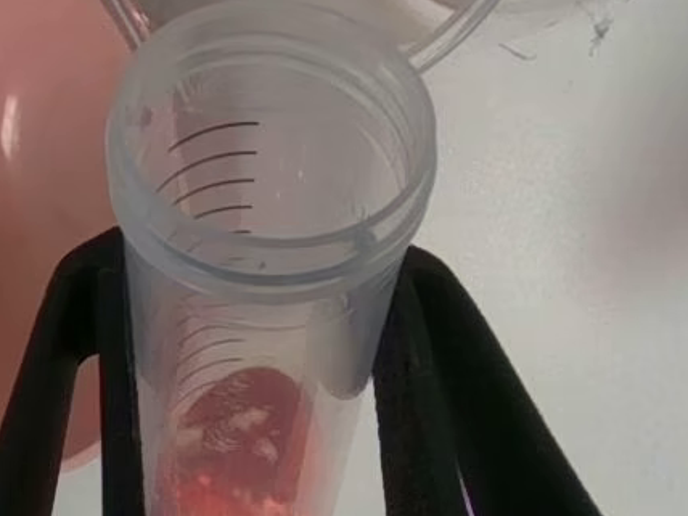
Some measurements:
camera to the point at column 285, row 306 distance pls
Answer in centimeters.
That's 10 cm.

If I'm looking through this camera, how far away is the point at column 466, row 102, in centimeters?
That's 27 cm.

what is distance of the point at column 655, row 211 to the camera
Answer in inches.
Roughly 10 in from the viewpoint.

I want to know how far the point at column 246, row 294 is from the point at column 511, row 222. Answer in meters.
0.18 m

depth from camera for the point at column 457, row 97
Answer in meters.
Depth: 0.27 m.

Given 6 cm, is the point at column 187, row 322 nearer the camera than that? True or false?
False

